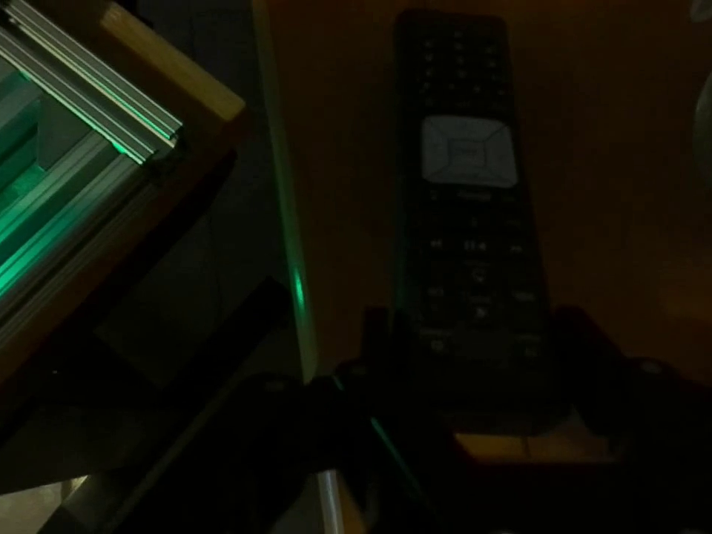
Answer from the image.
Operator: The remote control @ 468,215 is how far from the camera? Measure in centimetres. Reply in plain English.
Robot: From the lens, the remote control @ 468,215 is about 16.6 centimetres away.
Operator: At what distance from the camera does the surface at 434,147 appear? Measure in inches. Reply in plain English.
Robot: The z-distance from the camera to the surface at 434,147 is 7.1 inches.
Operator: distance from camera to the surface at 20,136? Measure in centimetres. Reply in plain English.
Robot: The distance from the camera to the surface at 20,136 is 33.5 centimetres.
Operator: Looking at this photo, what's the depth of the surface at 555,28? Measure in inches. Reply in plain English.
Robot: The camera is separated from the surface at 555,28 by 11.0 inches.
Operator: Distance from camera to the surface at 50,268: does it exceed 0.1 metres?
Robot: Yes
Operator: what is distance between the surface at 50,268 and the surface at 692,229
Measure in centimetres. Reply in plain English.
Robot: The segment joining the surface at 50,268 and the surface at 692,229 has a length of 33.4 centimetres.
